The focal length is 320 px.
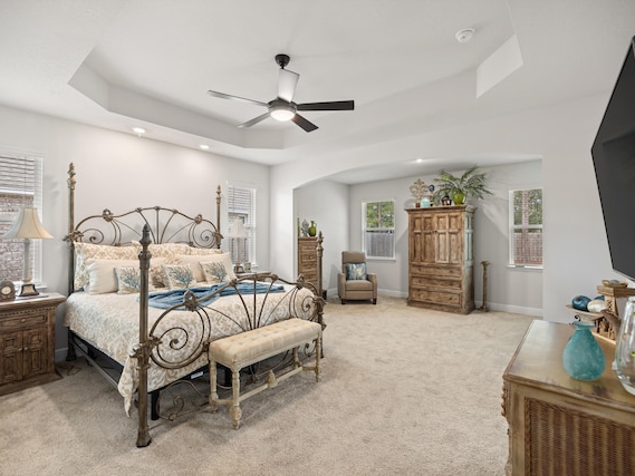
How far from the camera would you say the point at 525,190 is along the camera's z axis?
18.7 feet

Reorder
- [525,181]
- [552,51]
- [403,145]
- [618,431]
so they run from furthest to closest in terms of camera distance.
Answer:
[525,181], [403,145], [552,51], [618,431]

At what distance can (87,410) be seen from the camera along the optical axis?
101 inches

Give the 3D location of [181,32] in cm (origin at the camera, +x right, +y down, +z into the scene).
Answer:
(-116, -175, 273)

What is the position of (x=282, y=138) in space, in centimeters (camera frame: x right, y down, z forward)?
(-57, -163, 527)

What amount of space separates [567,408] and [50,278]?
4741mm

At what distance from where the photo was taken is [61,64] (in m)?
2.66

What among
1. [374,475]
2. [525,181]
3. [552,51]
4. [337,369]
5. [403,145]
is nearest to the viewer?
[374,475]

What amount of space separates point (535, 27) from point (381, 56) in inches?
50.7

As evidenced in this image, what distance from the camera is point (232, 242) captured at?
5.72m

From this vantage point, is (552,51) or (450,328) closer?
(552,51)

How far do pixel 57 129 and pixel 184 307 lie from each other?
2.95 m

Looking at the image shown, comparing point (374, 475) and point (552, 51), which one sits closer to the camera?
point (374, 475)

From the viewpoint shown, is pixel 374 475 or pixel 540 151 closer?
pixel 374 475

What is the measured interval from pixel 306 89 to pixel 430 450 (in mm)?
3668

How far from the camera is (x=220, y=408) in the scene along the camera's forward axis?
8.59ft

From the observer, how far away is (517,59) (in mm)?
2799

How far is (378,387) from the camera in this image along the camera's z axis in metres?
2.95

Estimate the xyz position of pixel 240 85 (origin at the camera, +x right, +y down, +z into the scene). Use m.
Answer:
(-0.88, -1.75, 3.68)

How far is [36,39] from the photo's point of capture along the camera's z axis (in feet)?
7.61

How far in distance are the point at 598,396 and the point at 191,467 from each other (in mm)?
2092

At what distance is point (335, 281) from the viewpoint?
7768 millimetres

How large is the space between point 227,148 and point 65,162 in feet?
6.95
